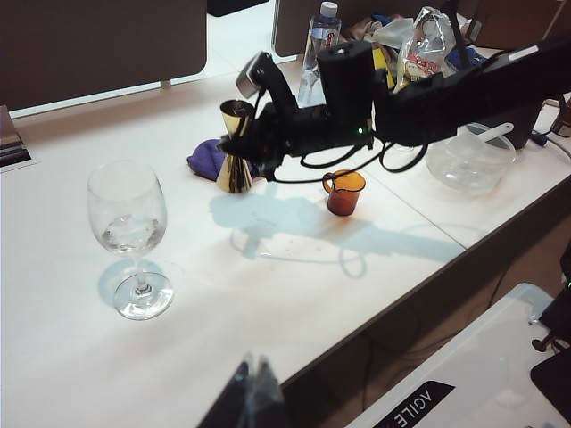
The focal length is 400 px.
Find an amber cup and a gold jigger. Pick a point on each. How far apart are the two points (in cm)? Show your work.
Amber cup: pixel (343, 191), depth ≈ 66.7 cm
Gold jigger: pixel (235, 178), depth ≈ 58.6 cm
Gap in the image plane ≈ 16.9 cm
Depth gap = 66.7 − 58.6 = 8.1 cm
Distance = √(gap in the image plane² + depth gap²) = √(16.9² + 8.1²) = 18.7 cm
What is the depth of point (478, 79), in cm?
41.3
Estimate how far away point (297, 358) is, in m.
0.514
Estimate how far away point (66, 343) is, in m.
0.489
